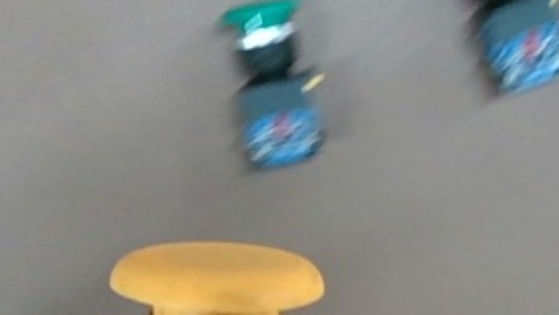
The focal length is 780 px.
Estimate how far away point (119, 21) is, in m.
0.393
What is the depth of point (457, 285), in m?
0.420
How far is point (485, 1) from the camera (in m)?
0.375
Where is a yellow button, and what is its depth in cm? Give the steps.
Pixel: (221, 289)
Opposite edges: (117, 290), (323, 290)
Size in the image = 323 − 117 = 206 px
Real size ≈ 3.9 cm
Distance = focal length × real size / size in the image = 780 × 3.9 / 206 = 14.8 cm
